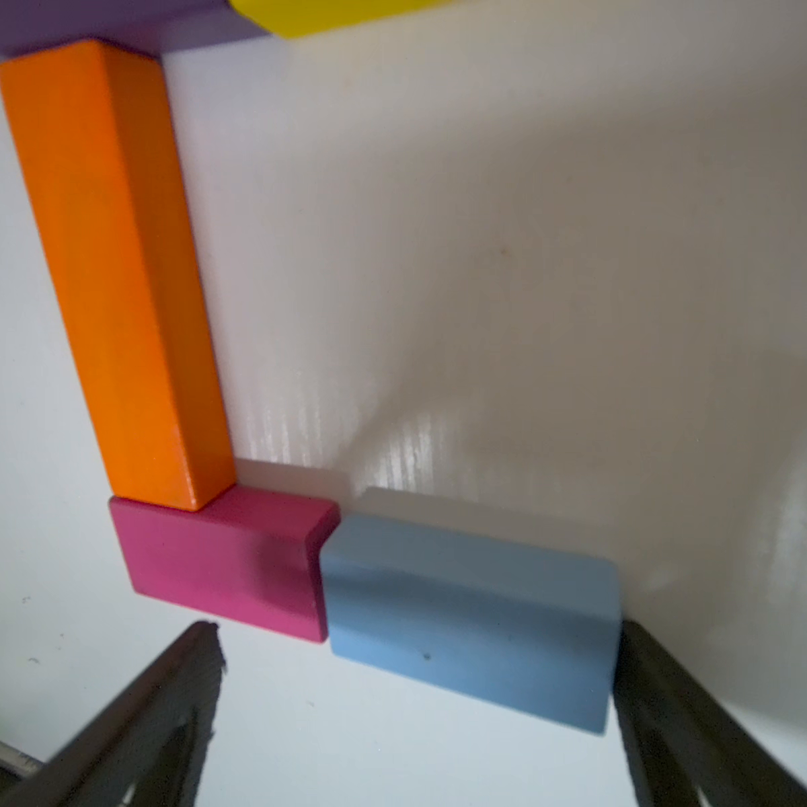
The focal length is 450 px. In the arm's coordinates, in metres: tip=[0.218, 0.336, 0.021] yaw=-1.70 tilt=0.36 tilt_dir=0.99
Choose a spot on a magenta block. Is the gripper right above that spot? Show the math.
Magenta block: at (226, 559)
Going straight down, the gripper lands at: (412, 653)
Offset right in the picture ~ -0.048 m
Offset up in the picture ~ 0.009 m
Picture right, in the arm's axes = (cos(yaw), sin(yaw)) = (cos(-1.70), sin(-1.70)) = (-0.129, -0.992)
Picture up, in the arm's axes = (-sin(yaw), cos(yaw)) = (0.992, -0.129)
Move = offset right * picture right + offset up * picture up = -0.048 * (-0.129, -0.992) + 0.009 * (0.992, -0.129) = (0.015, 0.046) m
New position = tip + move = (0.218, 0.336) + (0.015, 0.046) = (0.233, 0.382) m
Length of the move = sqrt(0.015**2 + 0.046**2) = 0.048 m
Lined up (within 0.02 m)? 0.048 >= 0.02, so no
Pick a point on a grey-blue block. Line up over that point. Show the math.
Grey-blue block: at (486, 617)
Going straight down, the gripper lands at: (412, 653)
Offset right in the picture ~ 0.015 m
Offset up in the picture ~ 0.012 m
Picture right, in the arm's axes = (cos(yaw), sin(yaw)) = (cos(-1.70), sin(-1.70)) = (-0.129, -0.992)
Picture up, in the arm's axes = (-sin(yaw), cos(yaw)) = (0.992, -0.129)
Move = offset right * picture right + offset up * picture up = 0.015 * (-0.129, -0.992) + 0.012 * (0.992, -0.129) = (0.010, -0.016) m
New position = tip + move = (0.218, 0.336) + (0.010, -0.016) = (0.228, 0.320) m
Length of the move = sqrt(0.010**2 + (-0.016)**2) = 0.019 m
Lined up before moving (within 0.02 m)? 0.019 < 0.02, so yes
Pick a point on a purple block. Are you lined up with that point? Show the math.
Purple block: at (11, 26)
Going straight down, the gripper lands at: (412, 653)
Offset right in the picture ~ -0.077 m
Offset up in the picture ~ 0.112 m
Picture right, in the arm's axes = (cos(yaw), sin(yaw)) = (cos(-1.70), sin(-1.70)) = (-0.129, -0.992)
Picture up, in the arm's axes = (-sin(yaw), cos(yaw)) = (0.992, -0.129)
Move = offset right * picture right + offset up * picture up = -0.077 * (-0.129, -0.992) + 0.112 * (0.992, -0.129) = (0.121, 0.062) m
New position = tip + move = (0.218, 0.336) + (0.121, 0.062) = (0.339, 0.398) m
Length of the move = sqrt(0.121**2 + 0.062**2) = 0.136 m
Lined up (within 0.02 m)? 0.136 >= 0.02, so no
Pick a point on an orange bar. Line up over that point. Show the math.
Orange bar: at (87, 105)
Going straight down, the gripper lands at: (412, 653)
Offset right in the picture ~ -0.062 m
Offset up in the picture ~ 0.099 m
Picture right, in the arm's axes = (cos(yaw), sin(yaw)) = (cos(-1.70), sin(-1.70)) = (-0.129, -0.992)
Picture up, in the arm's axes = (-sin(yaw), cos(yaw)) = (0.992, -0.129)
Move = offset right * picture right + offset up * picture up = -0.062 * (-0.129, -0.992) + 0.099 * (0.992, -0.129) = (0.106, 0.049) m
New position = tip + move = (0.218, 0.336) + (0.106, 0.049) = (0.324, 0.385) m
Length of the move = sqrt(0.106**2 + 0.049**2) = 0.117 m
Lined up before moving (within 0.02 m)? 0.117 >= 0.02, so no
